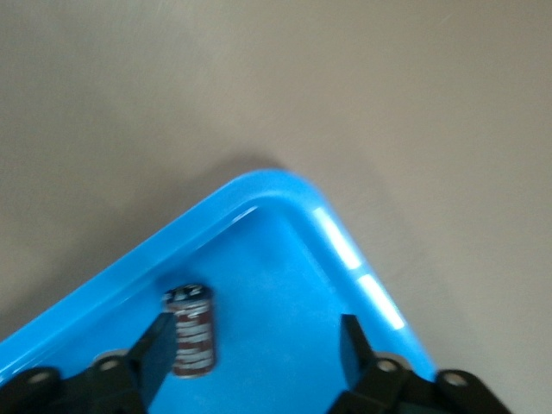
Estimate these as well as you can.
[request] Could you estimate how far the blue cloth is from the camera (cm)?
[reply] I can't find the blue cloth in this picture.
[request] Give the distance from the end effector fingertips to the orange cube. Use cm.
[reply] This image doesn't seem to have an orange cube in it.
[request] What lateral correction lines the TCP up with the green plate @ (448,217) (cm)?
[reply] I don't see the green plate anywhere in the frame.
